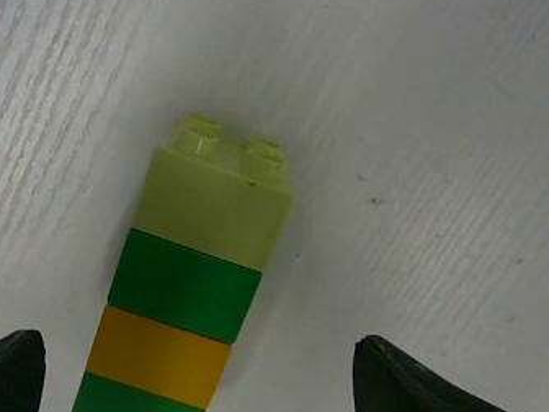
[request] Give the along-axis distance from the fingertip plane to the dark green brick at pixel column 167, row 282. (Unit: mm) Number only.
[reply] 8
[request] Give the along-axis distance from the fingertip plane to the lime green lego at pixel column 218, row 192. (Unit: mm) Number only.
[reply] 18
